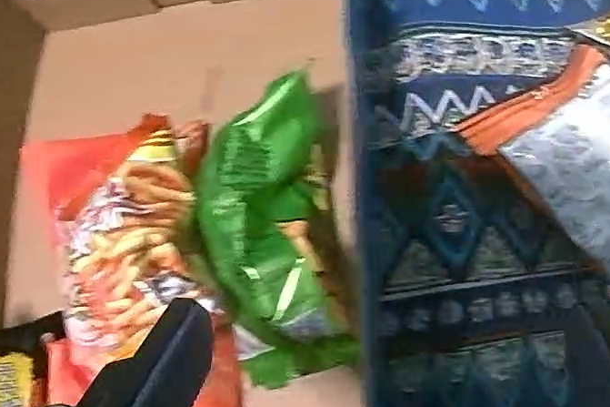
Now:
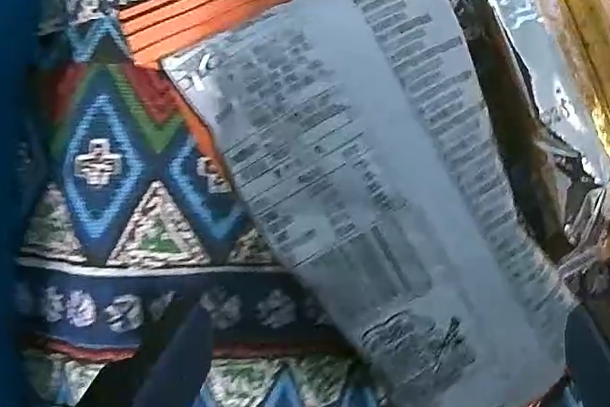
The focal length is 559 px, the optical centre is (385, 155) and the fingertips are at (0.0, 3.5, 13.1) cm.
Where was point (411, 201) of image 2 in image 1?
out of view
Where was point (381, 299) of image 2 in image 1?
out of view
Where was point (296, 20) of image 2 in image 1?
[568, 119]
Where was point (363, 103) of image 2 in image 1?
out of view
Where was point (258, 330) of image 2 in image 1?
[559, 311]
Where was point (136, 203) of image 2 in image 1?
[480, 240]
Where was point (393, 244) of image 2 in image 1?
out of view
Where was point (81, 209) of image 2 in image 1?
[445, 249]
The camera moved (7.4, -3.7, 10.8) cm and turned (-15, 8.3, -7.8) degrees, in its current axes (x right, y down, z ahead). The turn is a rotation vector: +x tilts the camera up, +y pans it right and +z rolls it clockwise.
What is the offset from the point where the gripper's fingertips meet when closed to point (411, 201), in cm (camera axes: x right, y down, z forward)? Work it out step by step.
In image 1: out of view, so can't triangulate
Estimated depth: about 12.9 cm
Right of the camera = (x - centre x) * depth / focal length = (411 - 385) * 12.9 / 559 = 0.6 cm
Down from the camera = (y - centre y) * depth / focal length = (201 - 155) * 12.9 / 559 = 1.1 cm
Offset = (right, down, depth) - fingertips = (0.6, 1.1, 12.9) - (0.0, 3.5, 13.1) = (0.6, -2.4, -0.2) cm
Between the fingers? no
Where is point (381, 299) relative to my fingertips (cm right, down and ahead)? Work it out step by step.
In image 1: out of view, so can't triangulate
Estimated depth: about 13.0 cm
Right of the camera = (x - centre x) * depth / focal length = (381 - 385) * 13.0 / 559 = -0.1 cm
Down from the camera = (y - centre y) * depth / focal length = (299 - 155) * 13.0 / 559 = 3.3 cm
Offset = (right, down, depth) - fingertips = (-0.1, 3.3, 13.0) - (0.0, 3.5, 13.1) = (-0.1, -0.2, -0.1) cm
Between the fingers? yes
